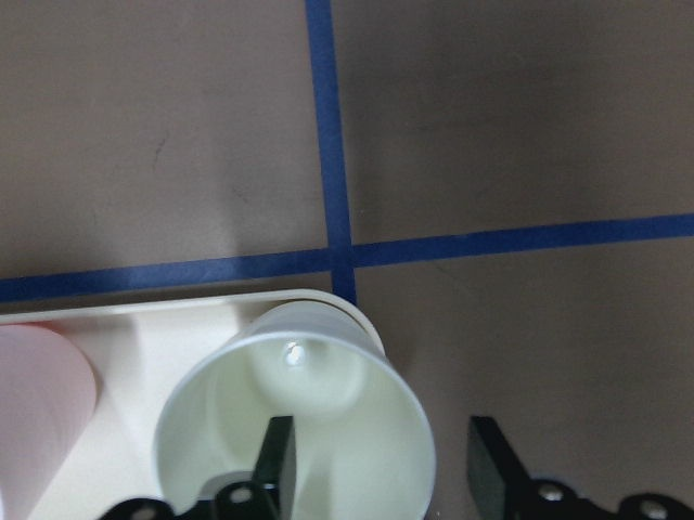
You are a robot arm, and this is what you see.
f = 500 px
> I want to know how far the point at (220, 288) is from the camera.
approximately 21 cm
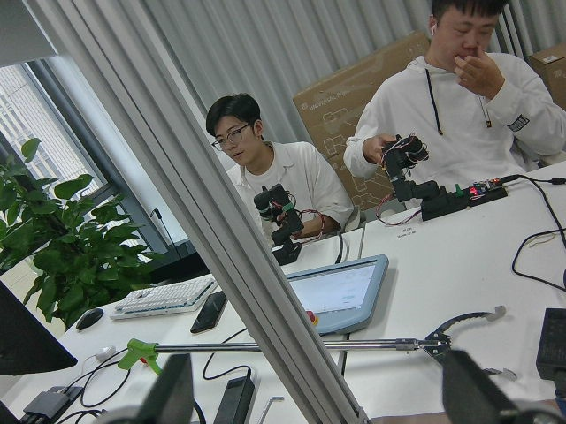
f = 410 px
> I want to know how far the point at (102, 20) is from the camera.
approximately 33 cm
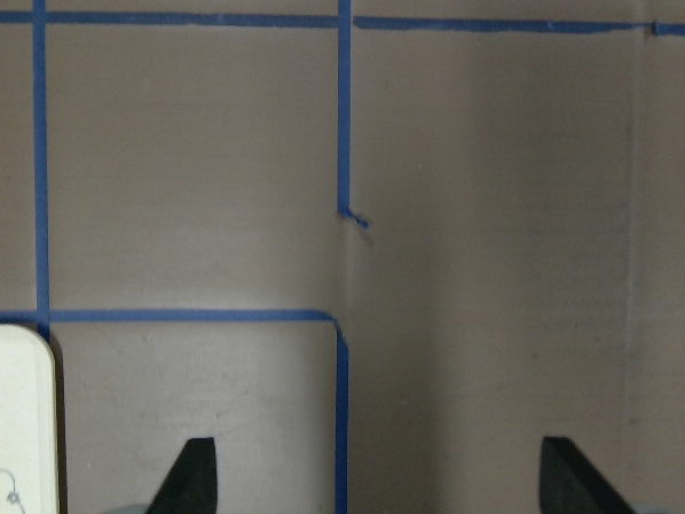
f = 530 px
> I want to know how far the point at (196, 396) is from the camera.
approximately 43 cm
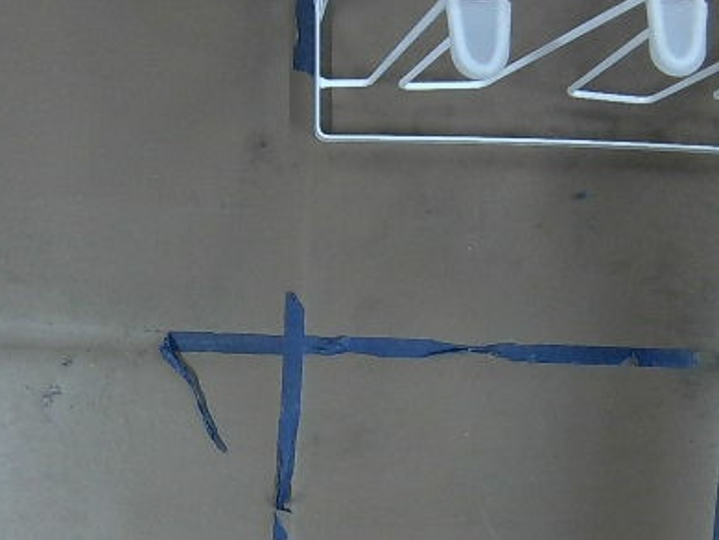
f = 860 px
> I want to know how far the point at (535, 483) is from the camera.
approximately 45 cm
